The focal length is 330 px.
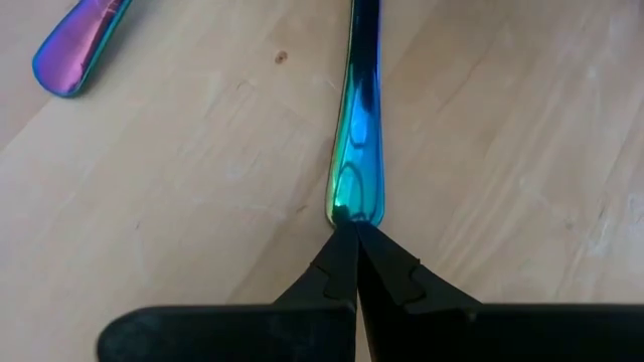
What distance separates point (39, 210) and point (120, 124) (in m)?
0.04

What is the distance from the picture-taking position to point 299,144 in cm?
11.4

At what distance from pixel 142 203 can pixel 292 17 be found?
0.09 m

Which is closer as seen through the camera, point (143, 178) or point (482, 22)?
point (143, 178)

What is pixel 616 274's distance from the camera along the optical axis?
0.389ft

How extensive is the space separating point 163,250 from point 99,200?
0.087 feet

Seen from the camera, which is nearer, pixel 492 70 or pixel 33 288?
pixel 33 288

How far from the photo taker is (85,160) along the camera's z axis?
0.11 meters

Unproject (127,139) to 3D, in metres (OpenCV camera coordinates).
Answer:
(-0.066, -0.015, 0.108)

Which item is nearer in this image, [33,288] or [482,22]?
[33,288]

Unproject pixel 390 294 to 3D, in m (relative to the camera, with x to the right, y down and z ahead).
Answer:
(0.013, 0.022, 0.064)

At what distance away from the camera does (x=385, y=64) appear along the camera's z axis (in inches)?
4.80

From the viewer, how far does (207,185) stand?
0.357ft

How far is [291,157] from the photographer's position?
0.11 m

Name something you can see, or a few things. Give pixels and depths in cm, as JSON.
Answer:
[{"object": "teal-blue handle", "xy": [358, 151], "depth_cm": 11.0}]

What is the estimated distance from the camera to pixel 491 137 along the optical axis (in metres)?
0.12

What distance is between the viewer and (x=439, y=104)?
12.2 cm

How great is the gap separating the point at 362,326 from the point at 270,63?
0.10 meters
